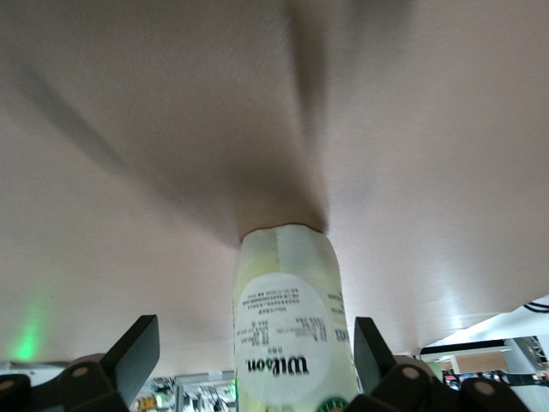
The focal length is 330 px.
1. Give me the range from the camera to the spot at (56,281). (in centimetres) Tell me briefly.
The spot at (56,281) has a depth from the camera of 28.4 cm.
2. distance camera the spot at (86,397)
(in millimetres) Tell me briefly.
Seen from the camera, the spot at (86,397) lies at a depth of 93 mm.
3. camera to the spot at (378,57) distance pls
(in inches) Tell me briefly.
The distance from the camera to the spot at (378,57) is 4.7 in.
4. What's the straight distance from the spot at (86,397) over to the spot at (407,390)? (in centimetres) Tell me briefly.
Going straight from the spot at (86,397) to the spot at (407,390) covers 9.2 cm.
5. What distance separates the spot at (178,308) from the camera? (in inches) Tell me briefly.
The camera sees the spot at (178,308) at a depth of 15.5 in.
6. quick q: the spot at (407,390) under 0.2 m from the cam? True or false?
true
